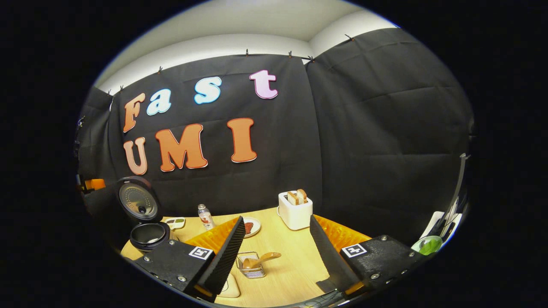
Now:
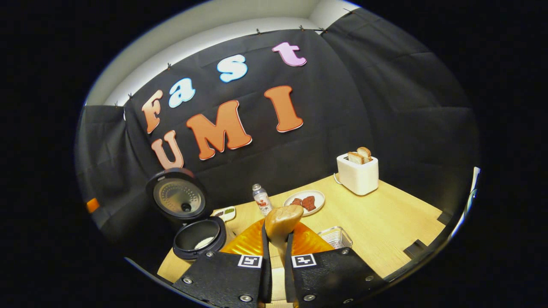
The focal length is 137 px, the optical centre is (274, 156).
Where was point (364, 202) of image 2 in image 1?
[294, 236]
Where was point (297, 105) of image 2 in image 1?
[255, 139]
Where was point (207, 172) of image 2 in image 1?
[165, 183]
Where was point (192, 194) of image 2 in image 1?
[147, 200]
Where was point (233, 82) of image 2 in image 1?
[203, 105]
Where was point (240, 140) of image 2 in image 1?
[197, 162]
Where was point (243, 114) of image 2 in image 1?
[204, 139]
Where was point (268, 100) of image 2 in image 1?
[229, 130]
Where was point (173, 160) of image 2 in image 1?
[138, 164]
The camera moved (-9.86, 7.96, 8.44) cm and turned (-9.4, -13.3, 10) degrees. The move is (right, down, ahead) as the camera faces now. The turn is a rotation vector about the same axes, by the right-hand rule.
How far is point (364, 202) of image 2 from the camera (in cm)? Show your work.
Same point in image 1: (294, 236)
Lens distortion: too large to triangulate
Depth ≈ 45.3 cm
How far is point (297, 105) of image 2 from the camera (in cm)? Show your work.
Same point in image 1: (255, 139)
Lens distortion: too large to triangulate
Depth ≈ 75.7 cm
